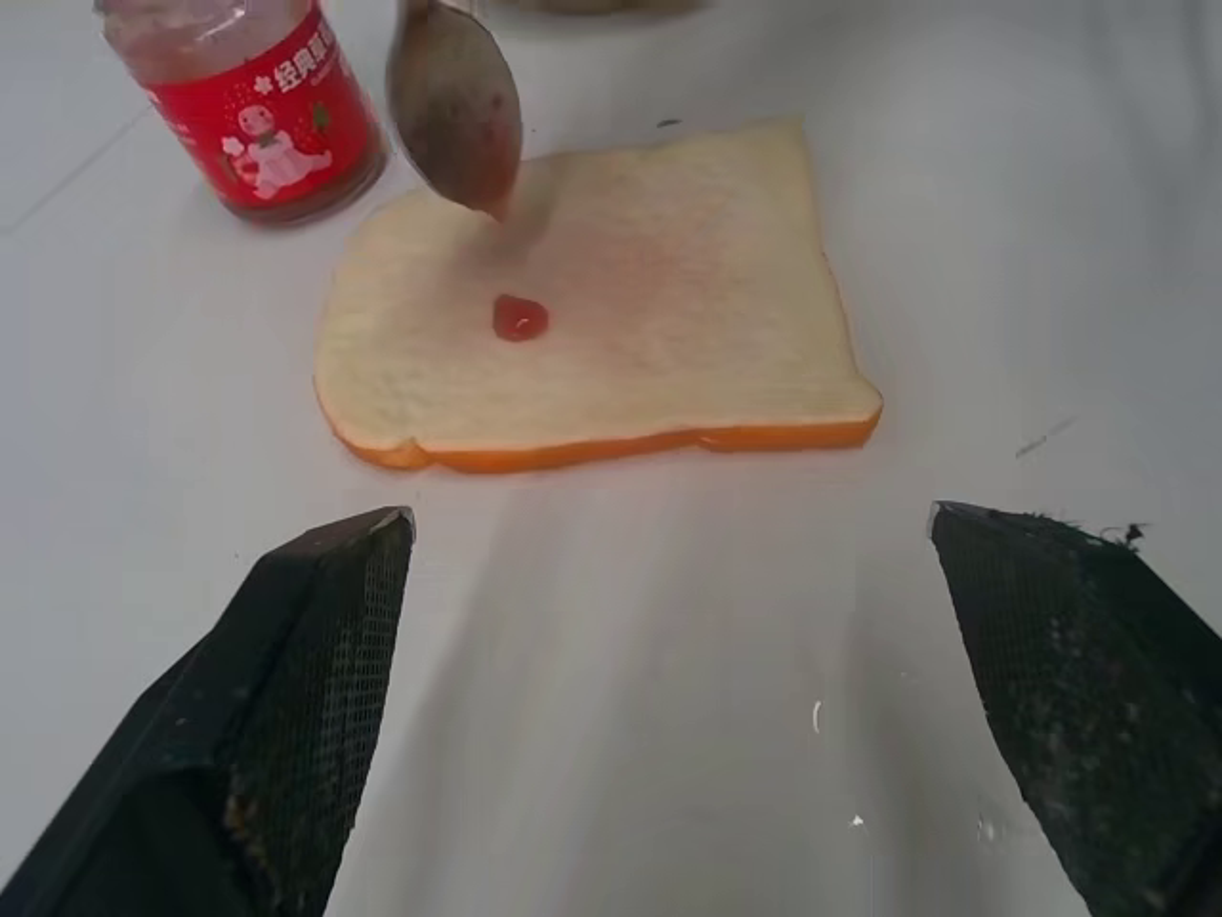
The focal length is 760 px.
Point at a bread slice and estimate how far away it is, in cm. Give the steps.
Pixel: (673, 258)
Endpoints: (316, 362), (833, 280)
Span in pixels = √((833 − 316)² + (362 − 280)²) = 523 px
True span ≈ 13.2 cm
Depth = focal length × true span ÷ span in pixels = 760 × 13.2 ÷ 523 = 19.2 cm
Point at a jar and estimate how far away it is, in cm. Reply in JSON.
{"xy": [249, 77], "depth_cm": 20.7}
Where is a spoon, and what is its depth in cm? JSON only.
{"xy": [451, 90], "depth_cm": 16.2}
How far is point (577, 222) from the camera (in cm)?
20.6
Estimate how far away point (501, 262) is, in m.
0.202
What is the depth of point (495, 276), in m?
0.200
